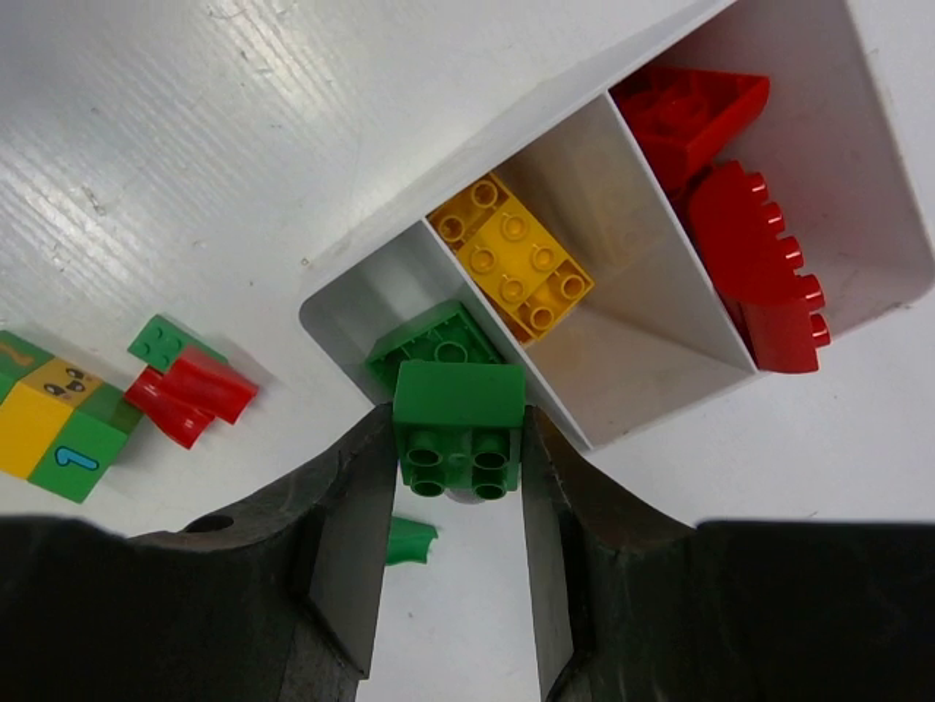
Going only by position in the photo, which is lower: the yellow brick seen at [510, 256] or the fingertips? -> the fingertips
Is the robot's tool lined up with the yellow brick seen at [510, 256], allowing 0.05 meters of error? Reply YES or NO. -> YES
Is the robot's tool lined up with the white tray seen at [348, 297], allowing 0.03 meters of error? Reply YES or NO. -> NO
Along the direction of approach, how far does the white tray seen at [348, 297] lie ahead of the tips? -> 8.4 centimeters
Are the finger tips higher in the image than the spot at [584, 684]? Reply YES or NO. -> YES
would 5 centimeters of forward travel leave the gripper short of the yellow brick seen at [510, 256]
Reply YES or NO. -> YES
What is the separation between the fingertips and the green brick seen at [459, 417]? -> 1.6 centimeters
